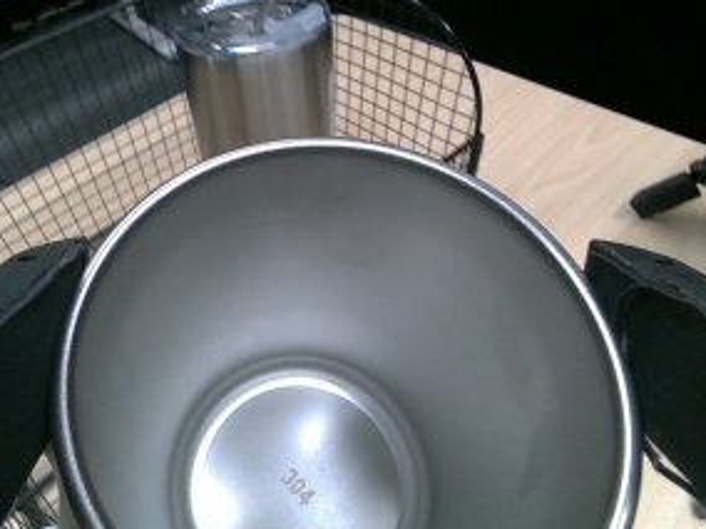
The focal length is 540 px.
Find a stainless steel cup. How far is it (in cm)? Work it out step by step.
Location: (257, 70)
Endpoints: (188, 80), (332, 54)
Size in pixels = sqrt((332 - 188)**2 + (80 - 54)**2) = 146 px
True size ~ 7.8 cm
Depth = focal length * true size / size in pixels = 540 * 7.8 / 146 = 28.8 cm
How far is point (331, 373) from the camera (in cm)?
11.7
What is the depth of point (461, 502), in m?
0.096
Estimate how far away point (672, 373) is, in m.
0.075
